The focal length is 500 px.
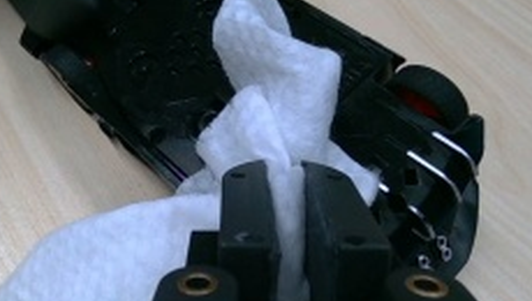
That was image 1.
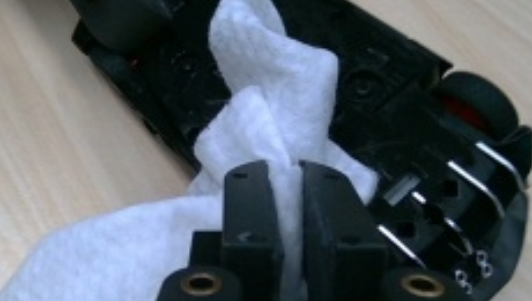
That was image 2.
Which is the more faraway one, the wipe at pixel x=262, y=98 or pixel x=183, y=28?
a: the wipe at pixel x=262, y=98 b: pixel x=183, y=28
b: pixel x=183, y=28
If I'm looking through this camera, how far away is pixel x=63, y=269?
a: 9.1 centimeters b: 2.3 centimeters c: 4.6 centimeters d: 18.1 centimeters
a: 9.1 centimeters
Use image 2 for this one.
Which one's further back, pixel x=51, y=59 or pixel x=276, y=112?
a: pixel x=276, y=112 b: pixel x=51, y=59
b: pixel x=51, y=59
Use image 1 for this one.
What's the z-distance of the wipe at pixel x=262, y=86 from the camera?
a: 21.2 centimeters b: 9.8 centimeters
b: 9.8 centimeters
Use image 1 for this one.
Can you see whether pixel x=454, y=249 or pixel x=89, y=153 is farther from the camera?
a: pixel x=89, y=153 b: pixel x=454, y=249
a: pixel x=89, y=153
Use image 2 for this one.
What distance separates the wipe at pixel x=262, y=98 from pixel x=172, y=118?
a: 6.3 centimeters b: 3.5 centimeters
a: 6.3 centimeters
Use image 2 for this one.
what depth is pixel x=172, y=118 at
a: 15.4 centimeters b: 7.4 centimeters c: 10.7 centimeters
a: 15.4 centimeters
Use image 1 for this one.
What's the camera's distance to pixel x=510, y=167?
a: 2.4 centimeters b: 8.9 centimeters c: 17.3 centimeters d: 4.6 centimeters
c: 17.3 centimeters
